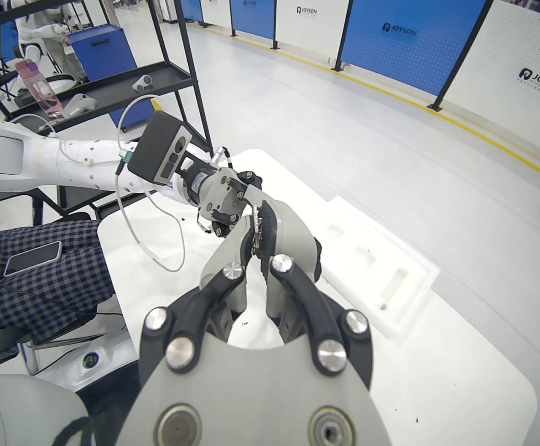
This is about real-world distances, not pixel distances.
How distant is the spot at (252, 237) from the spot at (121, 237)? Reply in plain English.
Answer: The distance is about 57.9 cm.
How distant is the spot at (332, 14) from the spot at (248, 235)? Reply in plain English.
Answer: The distance is about 410.8 cm.
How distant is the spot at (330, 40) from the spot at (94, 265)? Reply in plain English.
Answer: The distance is about 411.7 cm.
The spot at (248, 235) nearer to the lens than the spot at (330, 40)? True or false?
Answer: true
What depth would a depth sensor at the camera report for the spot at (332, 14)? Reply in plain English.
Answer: Its depth is about 272.0 cm.
